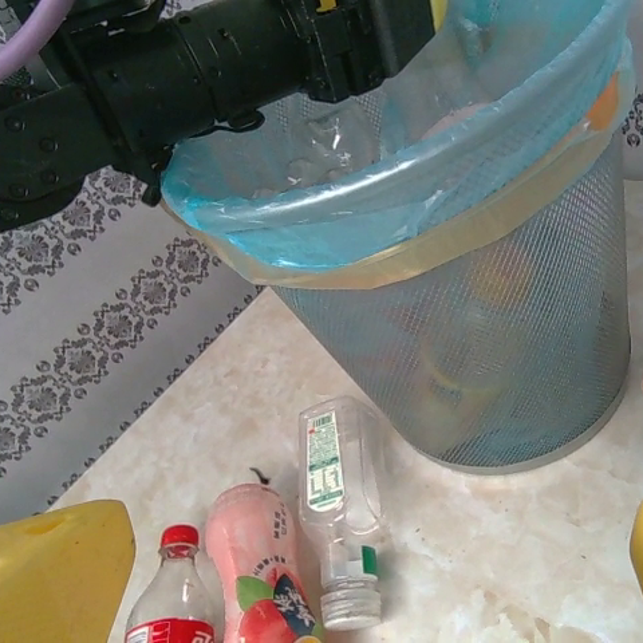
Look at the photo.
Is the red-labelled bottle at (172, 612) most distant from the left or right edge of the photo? Right.
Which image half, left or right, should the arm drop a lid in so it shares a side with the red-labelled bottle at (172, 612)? Left.
